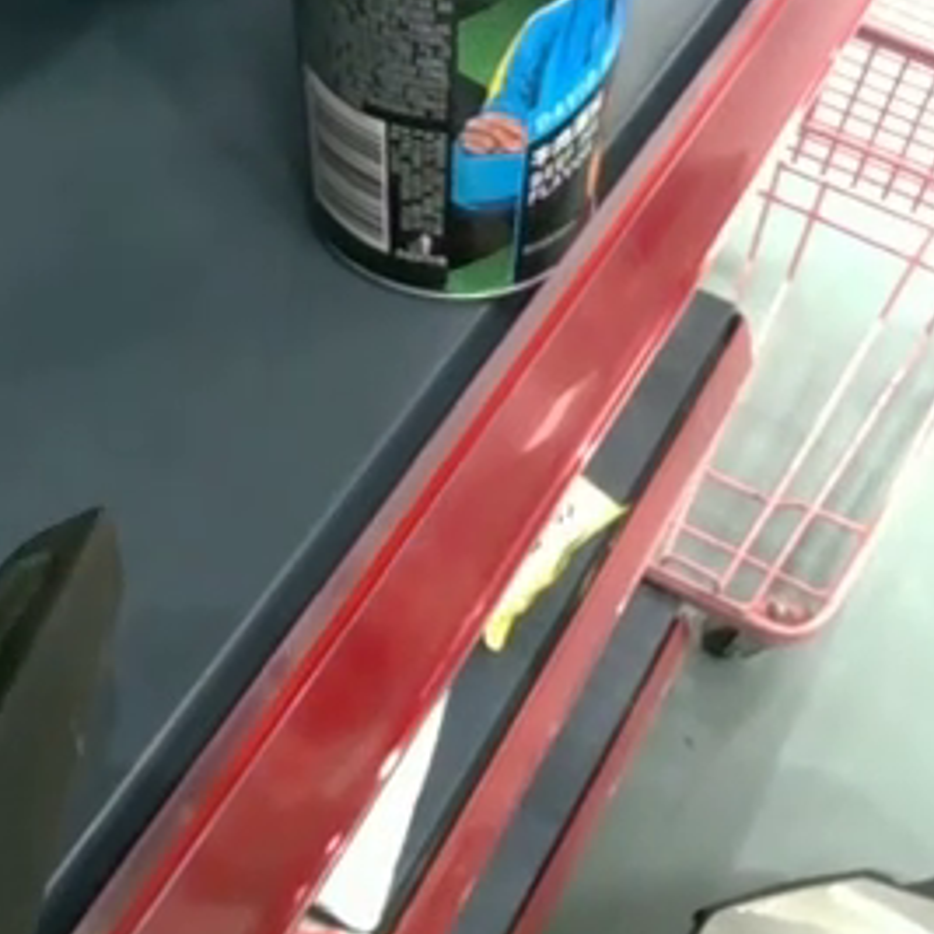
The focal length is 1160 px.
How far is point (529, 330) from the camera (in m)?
0.26
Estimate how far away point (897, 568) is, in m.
1.35
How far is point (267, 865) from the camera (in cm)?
20.8
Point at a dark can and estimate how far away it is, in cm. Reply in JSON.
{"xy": [460, 47], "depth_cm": 21.0}
